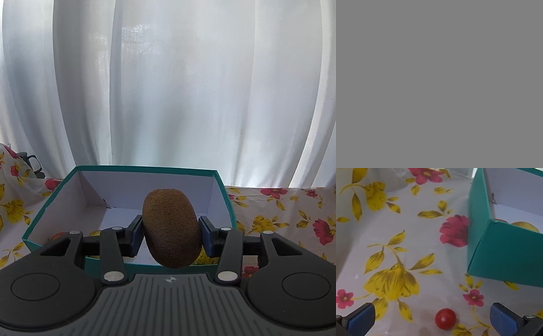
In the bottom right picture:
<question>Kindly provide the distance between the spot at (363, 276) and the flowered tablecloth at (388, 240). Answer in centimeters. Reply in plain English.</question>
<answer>Straight-line distance, the spot at (363, 276) to the flowered tablecloth at (388, 240): 7.6 centimeters.</answer>
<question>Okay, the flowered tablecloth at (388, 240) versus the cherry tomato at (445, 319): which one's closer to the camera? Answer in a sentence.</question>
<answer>When the flowered tablecloth at (388, 240) and the cherry tomato at (445, 319) are compared by distance to the camera, the closer is the cherry tomato.</answer>
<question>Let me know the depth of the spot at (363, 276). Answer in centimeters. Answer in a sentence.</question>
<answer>Seen from the camera, the spot at (363, 276) lies at a depth of 27.2 centimeters.</answer>
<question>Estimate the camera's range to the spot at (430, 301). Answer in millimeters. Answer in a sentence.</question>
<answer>Relative to the camera, the spot at (430, 301) sits at a depth of 262 millimeters.</answer>
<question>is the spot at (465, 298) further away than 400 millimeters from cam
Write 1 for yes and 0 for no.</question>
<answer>0</answer>
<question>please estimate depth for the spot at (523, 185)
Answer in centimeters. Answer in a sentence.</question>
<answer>From the viewpoint of this photo, the spot at (523, 185) is 38.4 centimeters away.</answer>
